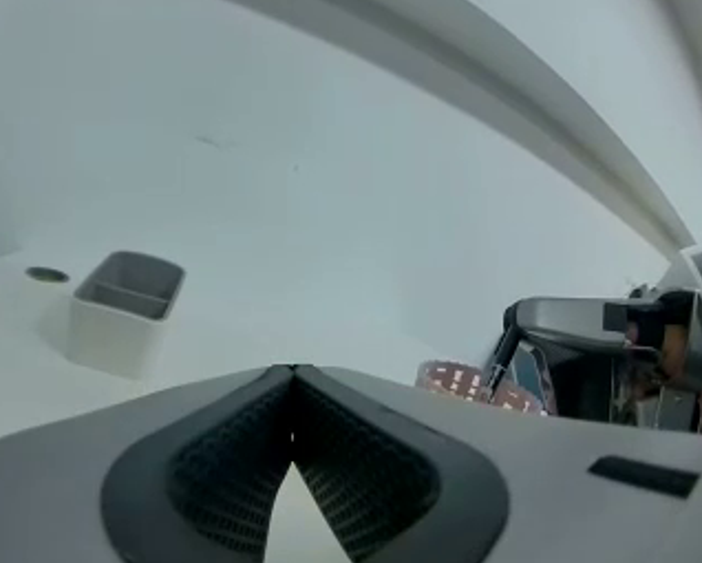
**Question:** which is nearer, the point at (162, 107) or the point at (299, 93)
**Answer:** point at (162, 107)

**Question:** Tell me how far into the scene the point at (429, 367) sits, measured from the camera. Report lengths in metres. Leave out the unit.
**Answer:** 0.275

**Question:** What's the range from the camera to the point at (250, 51)? Report lengths in metres. Leave out the unit.
**Answer:** 0.505

**Question:** depth of the point at (424, 215) relative to the point at (16, 51), how much more
Report lengths in metres. Leave out the unit.
**Answer:** 0.474

**Question:** The point at (250, 51) to the point at (299, 93), how far? Report lengths in metres. Leave out the unit.
**Answer:** 0.127

